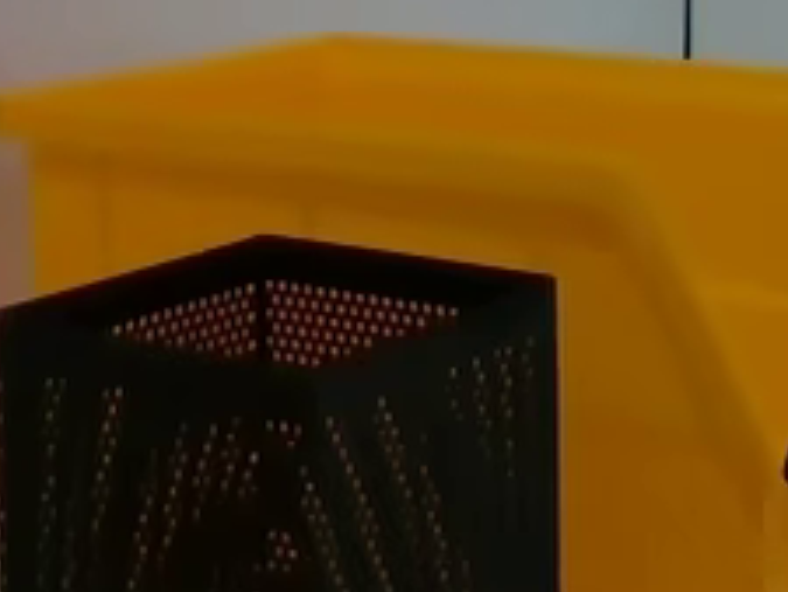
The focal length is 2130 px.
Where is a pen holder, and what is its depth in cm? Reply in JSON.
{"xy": [281, 446], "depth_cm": 33.1}
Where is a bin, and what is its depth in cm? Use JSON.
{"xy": [499, 159], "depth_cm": 45.5}
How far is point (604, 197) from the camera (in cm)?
44.4
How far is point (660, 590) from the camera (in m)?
0.454
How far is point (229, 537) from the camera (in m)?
0.337
